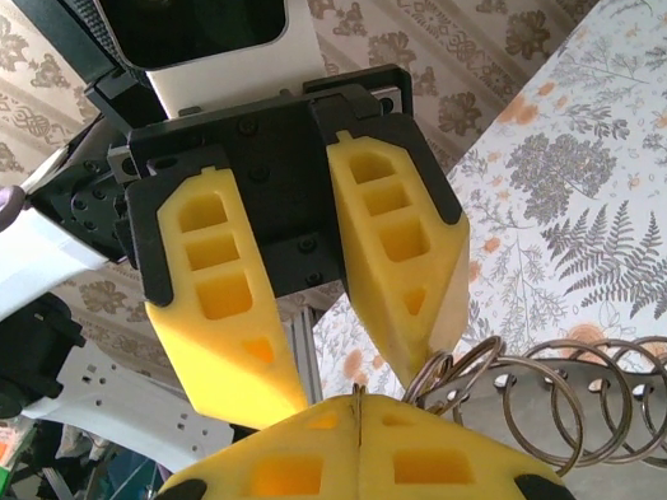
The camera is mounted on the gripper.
Depth to the spot at (234, 73), please. Answer: About 6 in
From where this photo was taken, how far away is the spot at (446, 425)? Answer: About 3 in
Out of the spot at (477, 169) and the spot at (214, 97), which is closer in? Answer: The spot at (214, 97)
